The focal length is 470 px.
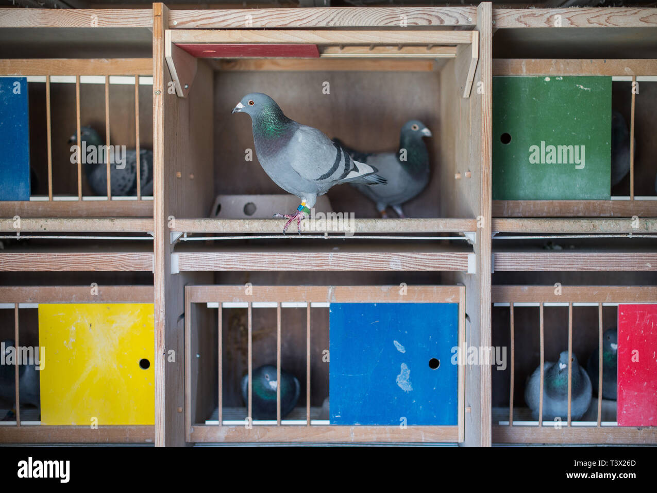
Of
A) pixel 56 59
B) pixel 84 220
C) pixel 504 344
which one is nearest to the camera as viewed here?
pixel 84 220

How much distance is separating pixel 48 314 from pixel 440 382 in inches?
43.2

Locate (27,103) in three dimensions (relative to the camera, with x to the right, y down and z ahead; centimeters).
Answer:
(-84, -40, 132)

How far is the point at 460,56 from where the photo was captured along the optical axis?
135 centimetres

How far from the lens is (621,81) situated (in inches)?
62.3

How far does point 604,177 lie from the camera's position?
52.1 inches

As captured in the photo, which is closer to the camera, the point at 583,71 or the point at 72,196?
the point at 583,71

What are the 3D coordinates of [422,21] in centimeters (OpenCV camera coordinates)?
(24, -58, 122)

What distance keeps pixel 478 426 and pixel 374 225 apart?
59 cm

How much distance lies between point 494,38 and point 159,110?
0.94 meters

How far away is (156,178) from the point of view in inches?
47.8

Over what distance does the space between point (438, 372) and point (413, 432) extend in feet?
0.61

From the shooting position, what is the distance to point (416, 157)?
1.62 m

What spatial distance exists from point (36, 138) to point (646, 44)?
6.62ft

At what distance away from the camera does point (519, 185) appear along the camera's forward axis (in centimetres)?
132

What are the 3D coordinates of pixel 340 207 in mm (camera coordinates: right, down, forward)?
(44, -147, 1776)

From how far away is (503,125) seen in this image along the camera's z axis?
1298mm

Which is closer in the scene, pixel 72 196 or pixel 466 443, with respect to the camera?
pixel 466 443

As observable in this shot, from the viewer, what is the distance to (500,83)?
4.22 feet

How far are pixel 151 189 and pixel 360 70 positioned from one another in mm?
843

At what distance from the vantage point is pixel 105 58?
1.61 m

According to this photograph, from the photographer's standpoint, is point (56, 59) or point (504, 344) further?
point (504, 344)

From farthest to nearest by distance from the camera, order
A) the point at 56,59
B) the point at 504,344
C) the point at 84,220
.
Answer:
the point at 504,344 > the point at 56,59 > the point at 84,220
